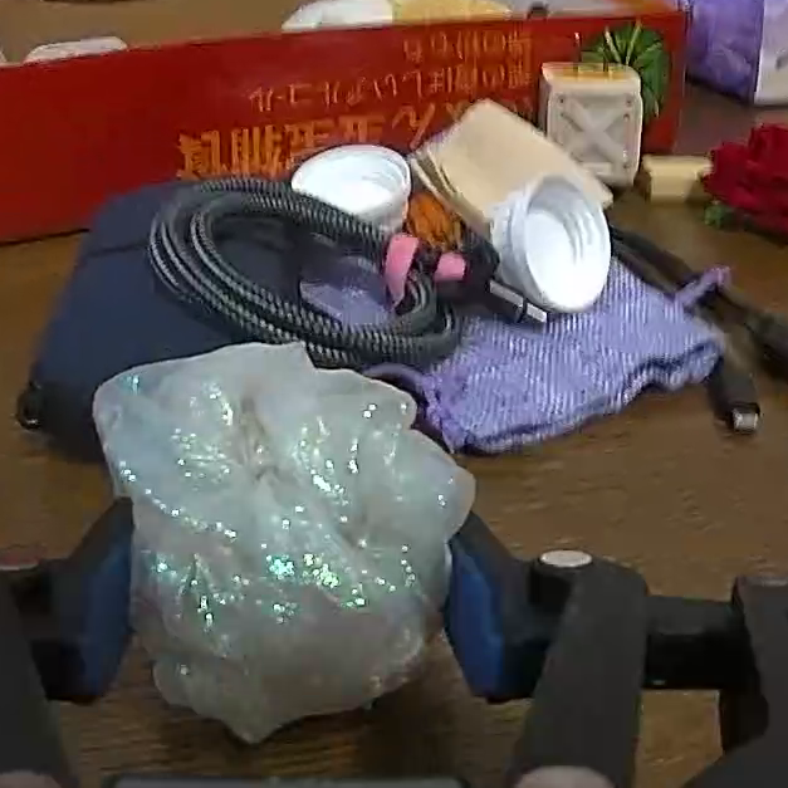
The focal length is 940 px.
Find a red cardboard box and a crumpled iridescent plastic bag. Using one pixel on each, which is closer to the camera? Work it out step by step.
Red cardboard box: pixel (303, 128), depth ≈ 36.2 cm
Crumpled iridescent plastic bag: pixel (283, 528), depth ≈ 12.3 cm
Comparison: 12.3 < 36.2
Answer: crumpled iridescent plastic bag
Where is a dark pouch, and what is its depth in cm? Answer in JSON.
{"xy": [113, 314], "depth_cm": 24.5}
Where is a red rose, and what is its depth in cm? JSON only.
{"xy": [781, 176], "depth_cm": 31.7}
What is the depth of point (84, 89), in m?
0.331
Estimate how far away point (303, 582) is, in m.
0.119
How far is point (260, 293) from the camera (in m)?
0.227
